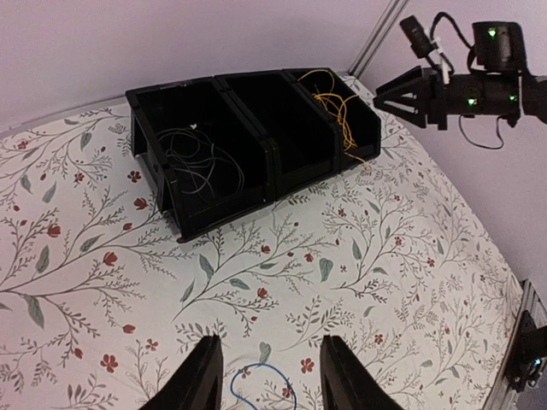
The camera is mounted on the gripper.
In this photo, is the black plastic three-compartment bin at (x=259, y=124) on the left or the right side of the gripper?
Left

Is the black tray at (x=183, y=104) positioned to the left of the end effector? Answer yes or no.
Yes

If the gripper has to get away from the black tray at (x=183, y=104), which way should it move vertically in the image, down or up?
Down

